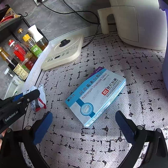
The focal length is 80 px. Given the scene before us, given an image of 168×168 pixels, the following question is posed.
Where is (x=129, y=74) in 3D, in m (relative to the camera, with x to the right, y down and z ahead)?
(0.098, -0.022, 0.152)

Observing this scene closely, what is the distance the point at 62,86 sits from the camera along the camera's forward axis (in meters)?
0.209

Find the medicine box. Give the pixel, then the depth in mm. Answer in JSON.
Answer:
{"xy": [95, 97], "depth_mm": 127}

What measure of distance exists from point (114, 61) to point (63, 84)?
0.147 metres

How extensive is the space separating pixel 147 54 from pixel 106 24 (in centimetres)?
17.7

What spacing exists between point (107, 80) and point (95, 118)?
69 millimetres

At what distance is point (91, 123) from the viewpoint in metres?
0.122

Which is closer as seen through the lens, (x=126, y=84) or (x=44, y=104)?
(x=126, y=84)

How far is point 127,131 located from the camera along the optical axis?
2.59 inches

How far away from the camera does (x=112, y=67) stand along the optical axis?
181mm

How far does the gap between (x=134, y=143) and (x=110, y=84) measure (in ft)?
0.322

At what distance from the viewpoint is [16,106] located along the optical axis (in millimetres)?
77

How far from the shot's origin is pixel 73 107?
133 mm

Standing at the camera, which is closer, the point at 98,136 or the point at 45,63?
the point at 98,136

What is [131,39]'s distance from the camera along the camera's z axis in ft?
0.574

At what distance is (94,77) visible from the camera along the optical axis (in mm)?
152

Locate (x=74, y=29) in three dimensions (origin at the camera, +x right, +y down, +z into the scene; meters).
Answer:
(-0.048, -0.290, 0.347)

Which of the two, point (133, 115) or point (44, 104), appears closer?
point (133, 115)
